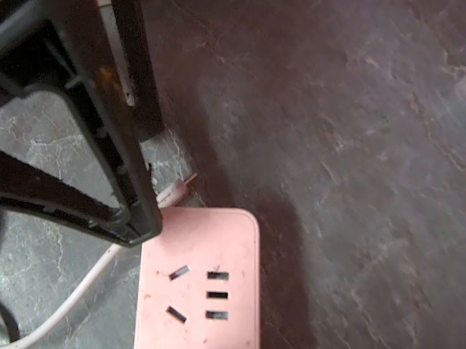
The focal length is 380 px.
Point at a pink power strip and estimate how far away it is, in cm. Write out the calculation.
Pixel: (196, 323)
Endpoints: (138, 300), (259, 300)
Apparent size = 259 − 138 = 121 px
Physical size ≈ 4.3 cm
Distance from the camera = focal length × physical size ÷ apparent size = 380 × 4.3 ÷ 121 = 13.5 cm
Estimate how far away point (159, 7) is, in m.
0.20
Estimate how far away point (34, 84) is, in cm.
7.5
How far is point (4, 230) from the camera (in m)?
0.18
